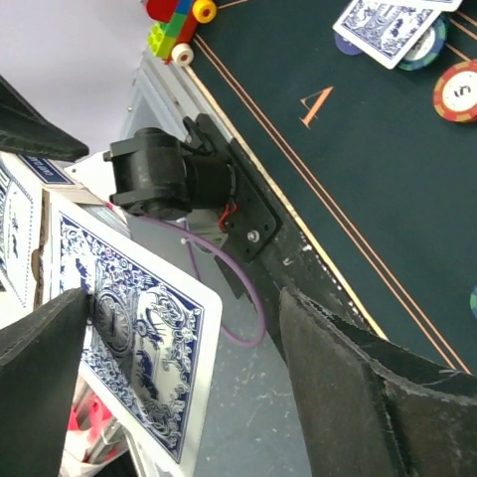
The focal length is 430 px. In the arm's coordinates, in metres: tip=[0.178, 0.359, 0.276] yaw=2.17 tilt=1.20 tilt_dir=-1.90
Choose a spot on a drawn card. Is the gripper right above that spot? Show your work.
Drawn card: pixel (153, 328)
Spot straight below the gripper: (181, 320)
Offset right in the picture ≈ 0.019 m (measured parallel to the ground, though from here the point appears left of the landing spot)
Offset up in the picture ≈ 0.001 m
Picture right, in the arm's axes = (cos(yaw), sin(yaw)) = (cos(2.17), sin(2.17)) = (-0.564, 0.826)
Picture up, in the arm's axes = (-sin(yaw), cos(yaw)) = (-0.826, -0.564)
Move = offset right × picture right + offset up × picture up = 0.019 × (-0.564, 0.826) + 0.001 × (-0.826, -0.564) = (-0.012, 0.015) m
Goal = tip + move = (0.178, 0.359) + (-0.012, 0.015) = (0.166, 0.374) m
Length of the move = √((-0.012)² + 0.015²) = 0.019 m
Lined up (within 0.02 m)? 0.019 < 0.02, so yes
